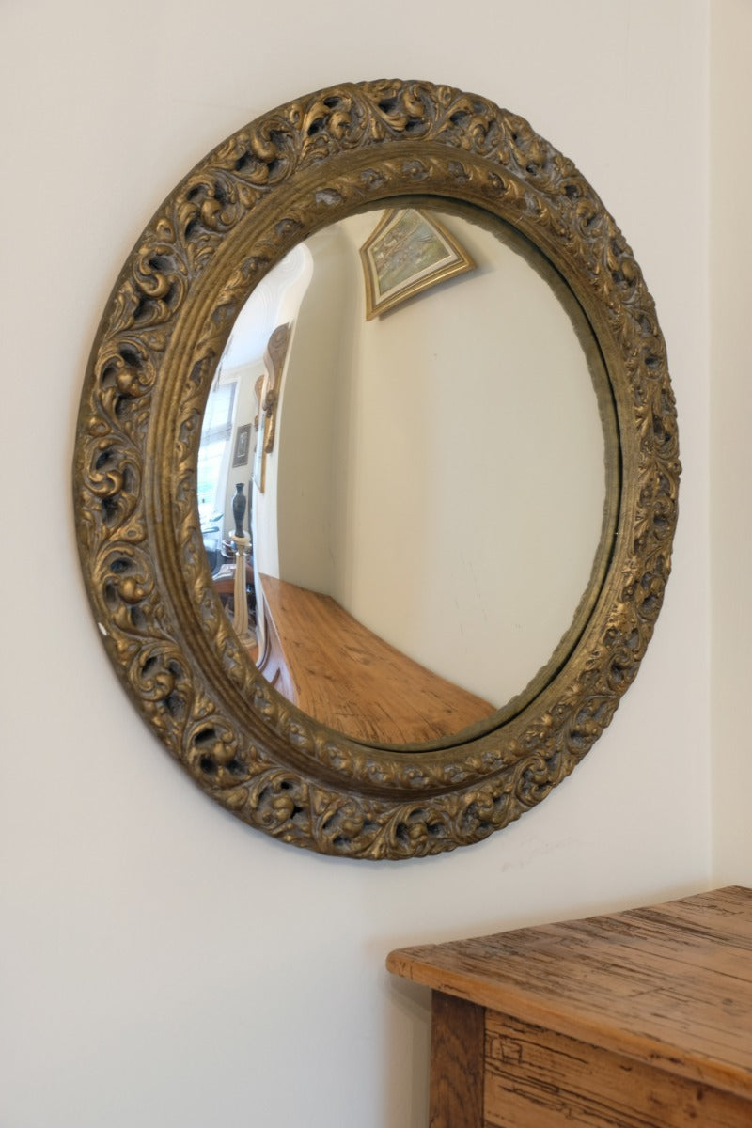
**i need the depth for the round convex mirror at (x=379, y=469)
Measure in centimetres. No need to be exact. Don't use digits.**
One hundred twenty-four centimetres

**The mirror glass at (x=409, y=473) from the ornate giltwood frame at (x=164, y=442), distance? Measure in centimetres. No need to be exact. Don't use digits.**
Twenty-two centimetres

**What distance separates the point at (x=2, y=688) from the round convex mirror at (x=379, y=469)? Measure in centimetres. No need to be exact. Don't use digits.**
Thirty-three centimetres

**Say the depth of the mirror glass at (x=409, y=473). Measure in centimetres. No need to be exact. Don't use digits.**
One hundred twenty-five centimetres

**Of the two, the point at (x=2, y=688) and the point at (x=455, y=844), which one is farther back?**
The point at (x=455, y=844)

**How far is the point at (x=455, y=844) away from the point at (x=251, y=690)? Measure in centimetres. No need to be exact. Don't use digits.**
Twenty-three centimetres

**Quick sanity check: the ornate giltwood frame at (x=164, y=442) more than 52 centimetres out from the camera?**
Yes

